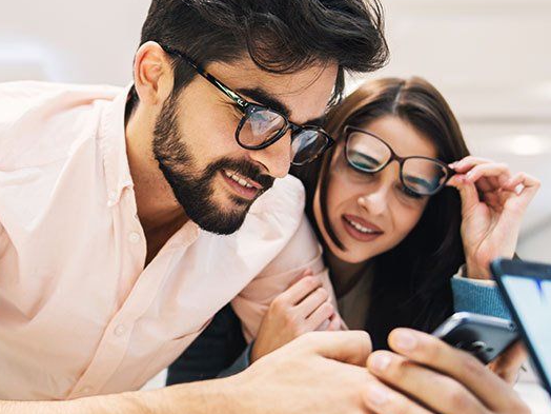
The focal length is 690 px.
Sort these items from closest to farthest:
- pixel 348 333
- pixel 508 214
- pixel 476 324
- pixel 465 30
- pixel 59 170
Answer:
1. pixel 476 324
2. pixel 348 333
3. pixel 59 170
4. pixel 508 214
5. pixel 465 30

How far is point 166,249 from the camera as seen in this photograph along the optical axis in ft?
4.24

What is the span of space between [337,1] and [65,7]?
3508 millimetres

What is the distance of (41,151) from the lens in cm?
121

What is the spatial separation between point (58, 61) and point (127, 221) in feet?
14.0

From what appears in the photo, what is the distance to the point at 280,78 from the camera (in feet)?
4.36

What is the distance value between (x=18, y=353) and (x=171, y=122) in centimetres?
56

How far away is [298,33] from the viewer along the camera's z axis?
1321 mm

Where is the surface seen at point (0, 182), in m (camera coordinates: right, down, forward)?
(-0.48, -0.04, 1.14)

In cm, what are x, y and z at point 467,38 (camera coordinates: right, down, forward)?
(130, -116, 495)

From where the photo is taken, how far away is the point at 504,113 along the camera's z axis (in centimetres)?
629

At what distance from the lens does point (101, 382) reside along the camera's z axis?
1301 mm

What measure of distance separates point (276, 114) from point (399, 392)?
2.42ft

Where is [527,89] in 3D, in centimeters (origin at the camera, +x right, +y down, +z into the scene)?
(200, -94, 581)

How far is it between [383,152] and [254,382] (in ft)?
3.42

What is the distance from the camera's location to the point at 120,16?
15.0 ft

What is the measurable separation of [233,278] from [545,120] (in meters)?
5.83

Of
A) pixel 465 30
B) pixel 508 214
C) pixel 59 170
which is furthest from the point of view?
pixel 465 30

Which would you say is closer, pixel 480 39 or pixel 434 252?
pixel 434 252

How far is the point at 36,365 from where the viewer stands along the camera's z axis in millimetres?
1310

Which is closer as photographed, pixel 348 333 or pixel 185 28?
pixel 348 333

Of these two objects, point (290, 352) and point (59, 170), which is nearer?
point (290, 352)

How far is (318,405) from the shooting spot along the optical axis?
2.25 feet
